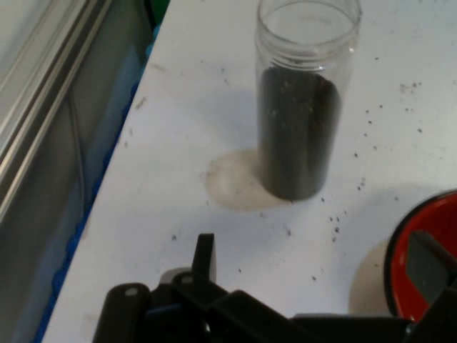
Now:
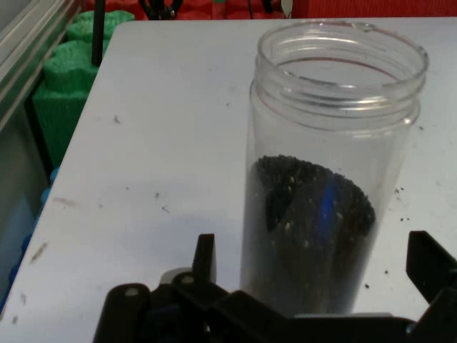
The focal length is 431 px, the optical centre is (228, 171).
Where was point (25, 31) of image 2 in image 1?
out of view
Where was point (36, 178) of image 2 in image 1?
[142, 31]
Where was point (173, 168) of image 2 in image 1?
[239, 48]
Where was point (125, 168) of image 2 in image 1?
[203, 45]
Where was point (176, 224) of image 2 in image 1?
[233, 95]
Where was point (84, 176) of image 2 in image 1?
[173, 49]
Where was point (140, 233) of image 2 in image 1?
[207, 98]
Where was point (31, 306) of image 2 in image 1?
[135, 137]
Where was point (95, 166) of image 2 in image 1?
[181, 41]
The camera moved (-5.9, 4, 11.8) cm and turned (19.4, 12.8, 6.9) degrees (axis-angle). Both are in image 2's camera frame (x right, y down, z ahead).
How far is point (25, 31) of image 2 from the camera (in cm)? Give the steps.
Match in image 1: out of view, so can't triangulate
Depth ≈ 68.9 cm
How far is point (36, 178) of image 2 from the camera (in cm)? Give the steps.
Match in image 1: (142, 31)
Lens distortion: small
Corrected for the turn = (142, 31) rotated by (-19.4, -12.8, -6.9) degrees = (33, 195)
Parallax in y = 195 - 178 = 17 px
Pixels from centre = 195 - 171 = 24 px
Depth = (focal length * move down - pixels from centre * move ahead) / parallax = (431 * 4 - 24 * 11.8) / 17 = (1724 - 283.2) / 17 = 1440.8 / 17 = 84.8 cm
